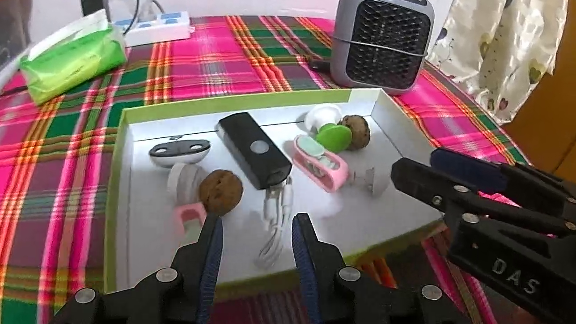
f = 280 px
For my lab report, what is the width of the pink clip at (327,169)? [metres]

0.024m.

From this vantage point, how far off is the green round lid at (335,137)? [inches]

8.1in.

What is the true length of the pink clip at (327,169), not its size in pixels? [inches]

1.9in.

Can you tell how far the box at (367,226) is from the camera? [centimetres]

17.9cm.

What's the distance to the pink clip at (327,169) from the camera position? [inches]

7.4in.

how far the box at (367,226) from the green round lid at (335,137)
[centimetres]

7.2cm.

